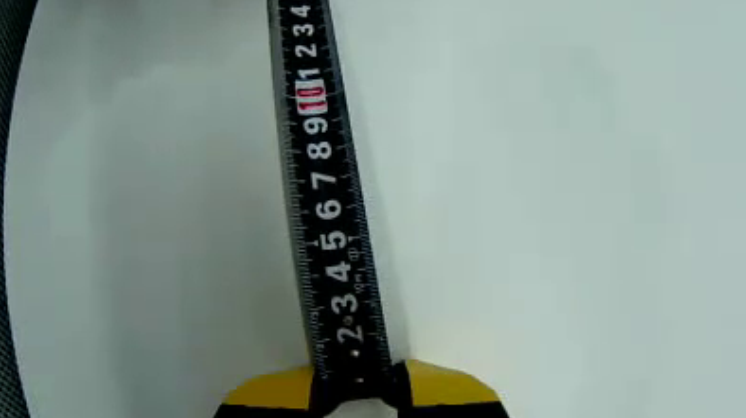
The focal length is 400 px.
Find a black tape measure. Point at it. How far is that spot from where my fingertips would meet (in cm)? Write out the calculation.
Where the fingertips would meet: at (375, 358), depth ≈ 12.5 cm
Black tape measure: at (330, 239), depth ≈ 12.0 cm
Forward = object depth - fingertip depth = 12.0 - 12.5 = -0.5 cm
Right of the fingertips ≈ -1.4 cm
Down from the fingertips ≈ -4.3 cm
Distance = √(forward² + right² + down²) = √((-0.5)² + (-1.4)² + (-4.3)²) = 4.5 cm
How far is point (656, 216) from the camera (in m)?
0.134
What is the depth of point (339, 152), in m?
0.128
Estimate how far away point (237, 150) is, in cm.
14.7
